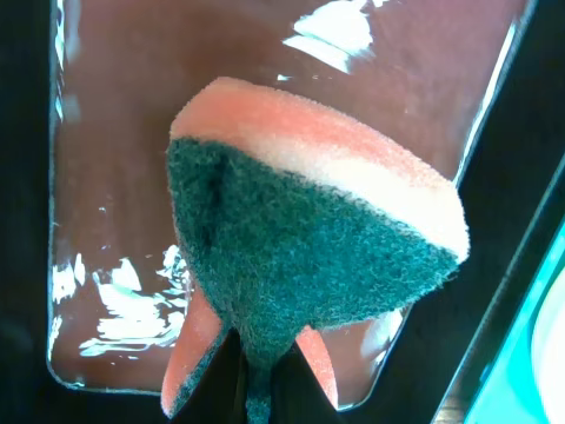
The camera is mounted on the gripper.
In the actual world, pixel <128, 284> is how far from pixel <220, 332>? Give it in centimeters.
10.3 centimeters.
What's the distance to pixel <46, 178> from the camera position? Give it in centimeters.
15.0 centimeters.
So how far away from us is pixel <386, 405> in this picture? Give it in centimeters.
20.6 centimeters.
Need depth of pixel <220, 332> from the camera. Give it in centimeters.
8.9 centimeters.
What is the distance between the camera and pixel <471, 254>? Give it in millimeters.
168 millimeters.
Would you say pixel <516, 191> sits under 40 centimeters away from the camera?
Yes.
